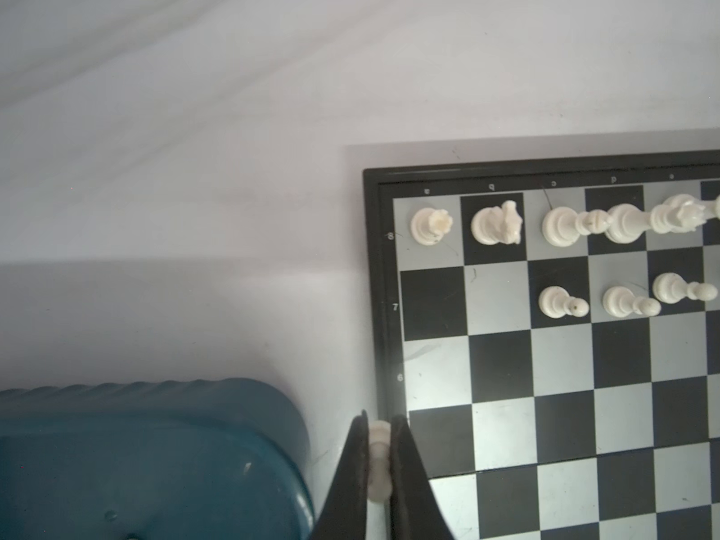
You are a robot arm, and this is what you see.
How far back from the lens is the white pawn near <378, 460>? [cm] Depth: 8.2 cm.
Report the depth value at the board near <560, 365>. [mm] Close to 163 mm.
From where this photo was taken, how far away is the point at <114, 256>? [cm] 17.9 cm or so.
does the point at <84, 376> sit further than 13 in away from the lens no
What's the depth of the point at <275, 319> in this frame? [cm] 18.1 cm, roughly.
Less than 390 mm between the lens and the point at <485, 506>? yes
